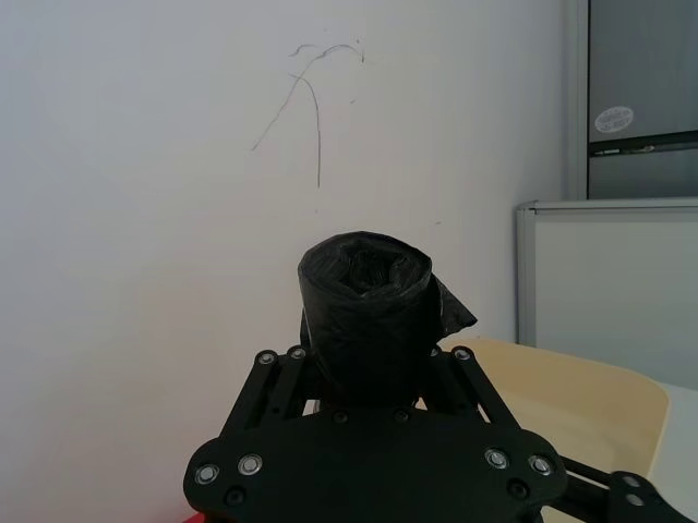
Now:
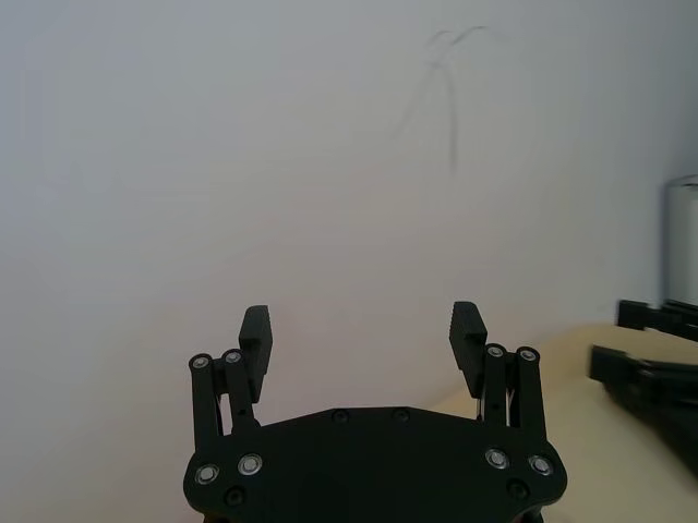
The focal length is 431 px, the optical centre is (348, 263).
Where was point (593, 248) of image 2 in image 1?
[456, 266]
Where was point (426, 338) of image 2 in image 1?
hidden
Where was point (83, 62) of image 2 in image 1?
out of view
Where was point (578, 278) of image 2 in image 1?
hidden
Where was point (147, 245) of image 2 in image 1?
out of view
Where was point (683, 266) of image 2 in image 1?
[530, 281]
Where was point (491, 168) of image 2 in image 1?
[358, 187]
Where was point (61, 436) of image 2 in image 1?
out of view
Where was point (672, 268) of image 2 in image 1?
[522, 283]
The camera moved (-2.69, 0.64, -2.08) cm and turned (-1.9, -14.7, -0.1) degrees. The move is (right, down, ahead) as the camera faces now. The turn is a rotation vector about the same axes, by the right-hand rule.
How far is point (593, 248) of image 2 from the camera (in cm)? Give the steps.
Match in image 1: (456, 266)
Lens distortion: small
With the camera's turn undone = (456, 266) rotated by (1.9, 14.7, 0.1) degrees = (585, 251)
Disparity in x = 585 - 593 = -8 px, too small to triangulate
Estimated depth ≈ 61.6 cm
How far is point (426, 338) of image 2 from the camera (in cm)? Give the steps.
Match in image 1: hidden, so can't triangulate
Estimated depth ≈ 47.7 cm
